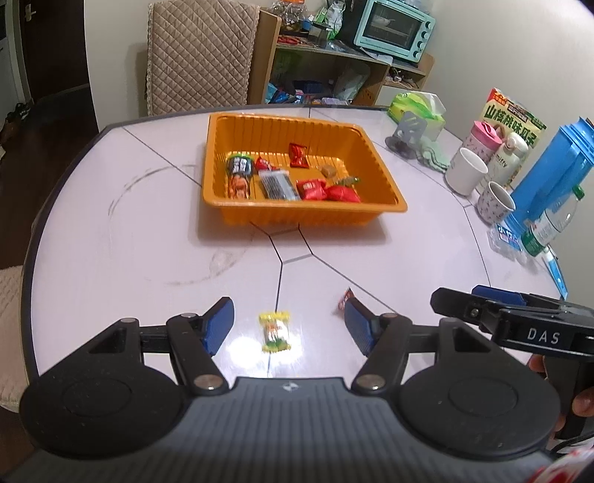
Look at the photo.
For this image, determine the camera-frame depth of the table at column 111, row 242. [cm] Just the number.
31.0

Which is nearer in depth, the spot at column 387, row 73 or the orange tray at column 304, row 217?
orange tray at column 304, row 217

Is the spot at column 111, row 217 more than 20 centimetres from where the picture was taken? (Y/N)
Y

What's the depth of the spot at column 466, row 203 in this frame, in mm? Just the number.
542

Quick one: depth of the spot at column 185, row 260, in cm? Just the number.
32.1

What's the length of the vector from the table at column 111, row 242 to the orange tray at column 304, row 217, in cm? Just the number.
26.5

